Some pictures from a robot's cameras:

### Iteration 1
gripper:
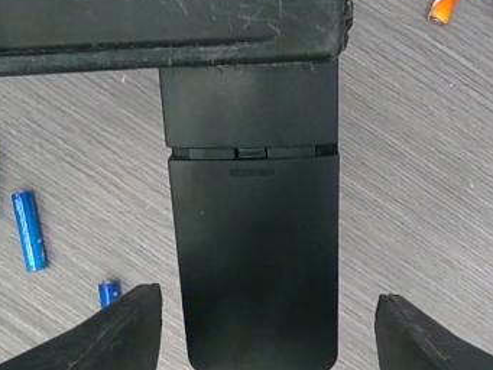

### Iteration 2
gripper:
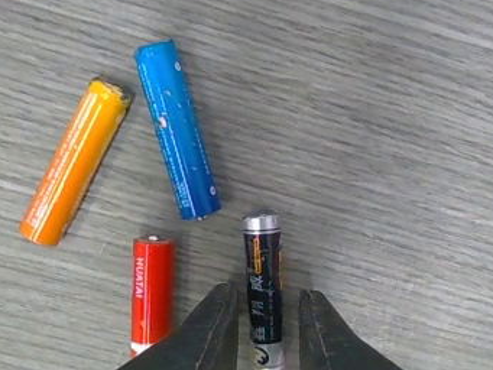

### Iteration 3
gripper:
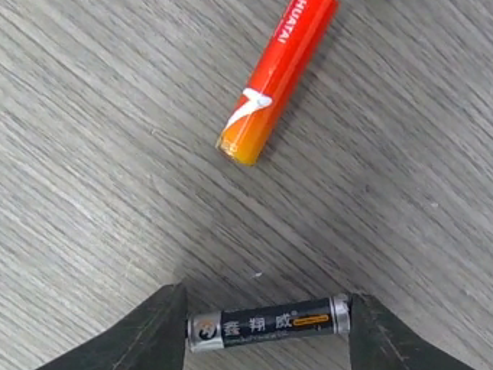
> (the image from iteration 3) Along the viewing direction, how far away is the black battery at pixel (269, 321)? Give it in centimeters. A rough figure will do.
about 14 centimeters
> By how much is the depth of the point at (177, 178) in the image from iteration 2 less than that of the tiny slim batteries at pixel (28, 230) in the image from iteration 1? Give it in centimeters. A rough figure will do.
17 centimeters
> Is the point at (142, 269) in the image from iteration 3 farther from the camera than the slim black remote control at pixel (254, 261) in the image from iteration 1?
yes
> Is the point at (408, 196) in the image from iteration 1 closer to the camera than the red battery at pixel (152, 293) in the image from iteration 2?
no
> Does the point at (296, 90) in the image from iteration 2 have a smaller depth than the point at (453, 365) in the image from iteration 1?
no
